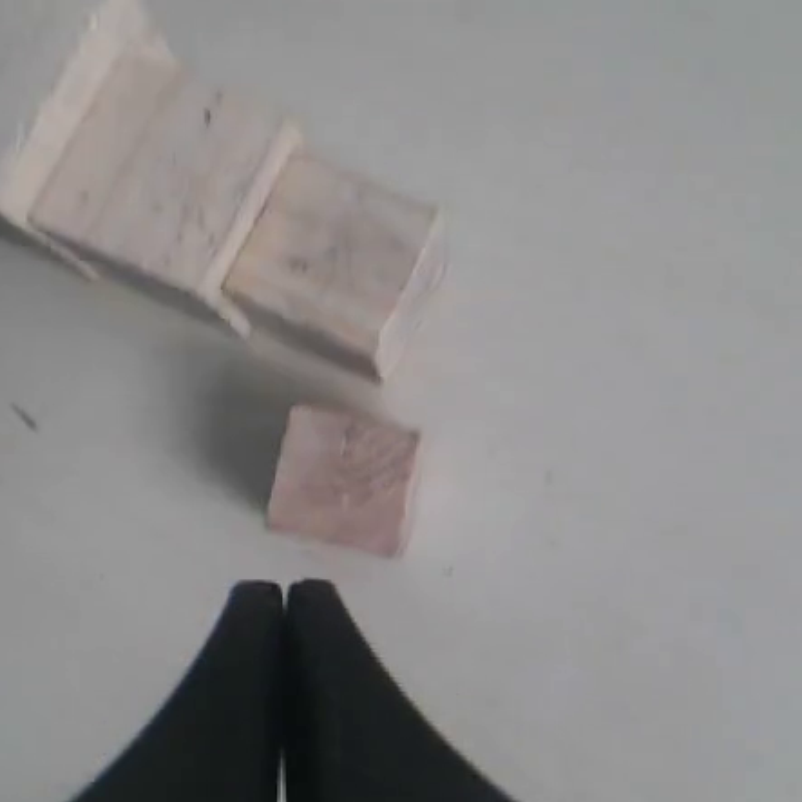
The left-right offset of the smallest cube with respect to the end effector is 1.8 centimetres right.
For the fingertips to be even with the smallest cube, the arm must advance 12.6 centimetres.
